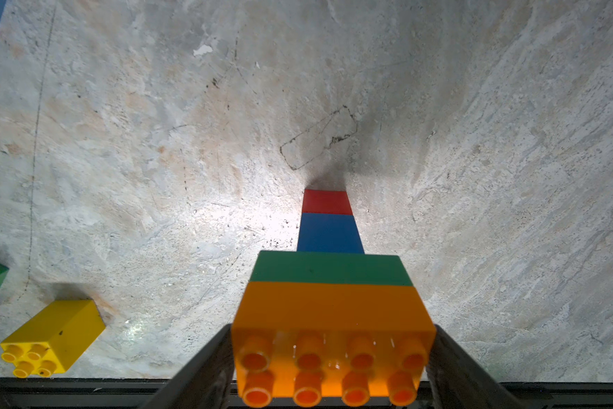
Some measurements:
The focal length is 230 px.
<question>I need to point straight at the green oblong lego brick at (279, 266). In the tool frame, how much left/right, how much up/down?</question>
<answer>Left 20 millimeters / up 27 millimeters</answer>
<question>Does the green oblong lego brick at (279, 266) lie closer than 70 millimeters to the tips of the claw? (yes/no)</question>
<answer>Yes</answer>
